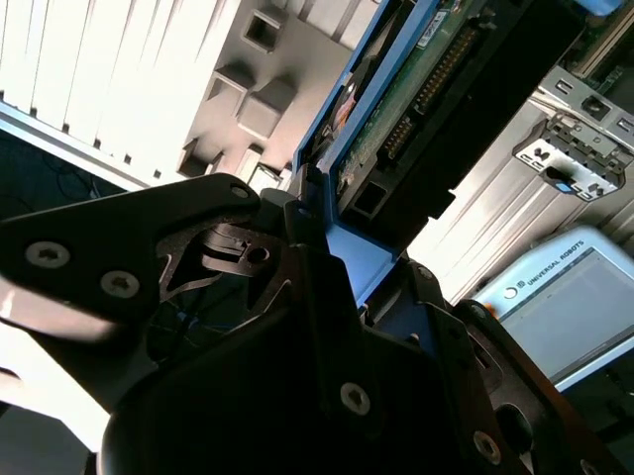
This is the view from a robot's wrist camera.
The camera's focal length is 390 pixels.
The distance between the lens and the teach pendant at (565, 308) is 52.0 cm.
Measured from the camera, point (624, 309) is 51.7 cm away.
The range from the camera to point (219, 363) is 6.8 cm.
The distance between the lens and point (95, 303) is 6.4 cm.
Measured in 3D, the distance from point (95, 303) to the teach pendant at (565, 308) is 59.3 cm.
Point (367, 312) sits 13.5 cm from the camera.
